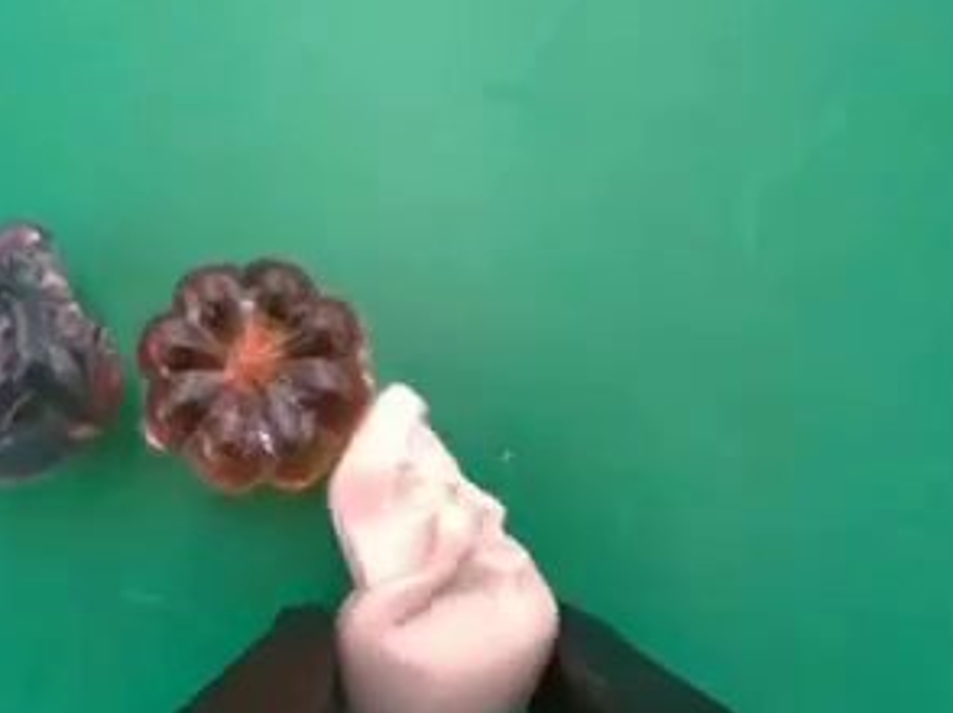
Across the image, toward the whitish-cream trinket located at x=432, y=584, which way does the orange pumpkin trinket located at x=251, y=377 need to go? Left or right?
[A] left
[B] right
B
In this gripper camera view, is the orange pumpkin trinket located at x=251, y=377 too wide to fit between fingers that open to 10 mm?
[A] No
[B] Yes
B
For the dark trinket located at x=17, y=361 to end up at the orange pumpkin trinket located at x=251, y=377, does it shift right or left?
[A] right
[B] left
A
Down or up in the picture: which way must the dark trinket located at x=17, y=361 go to end up at the whitish-cream trinket located at x=432, y=584?
[A] up
[B] down
B
Hey, in this wrist-cam shot, is the whitish-cream trinket located at x=432, y=584 down or up from the orange pumpkin trinket located at x=251, y=377?
[A] down
[B] up
A
